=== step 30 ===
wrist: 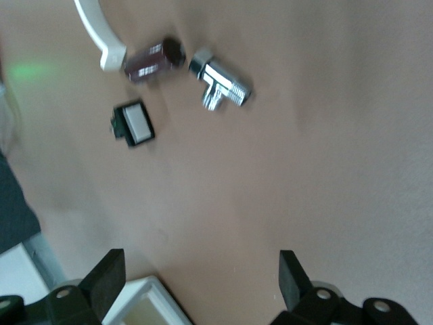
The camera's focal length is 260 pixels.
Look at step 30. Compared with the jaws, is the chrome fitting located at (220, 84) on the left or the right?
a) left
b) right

b) right

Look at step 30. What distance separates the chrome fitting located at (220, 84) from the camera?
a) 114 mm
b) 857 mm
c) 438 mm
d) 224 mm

d) 224 mm

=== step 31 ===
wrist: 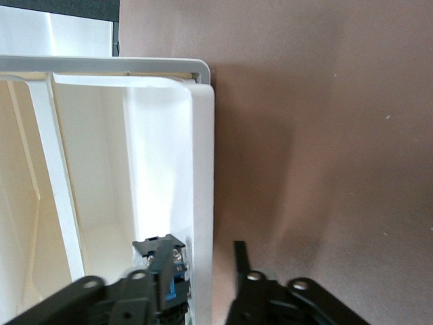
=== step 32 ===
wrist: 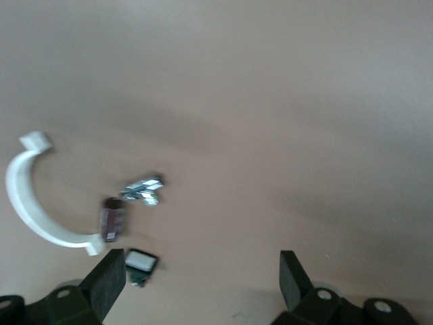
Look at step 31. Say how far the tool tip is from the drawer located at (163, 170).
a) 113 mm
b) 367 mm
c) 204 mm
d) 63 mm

a) 113 mm

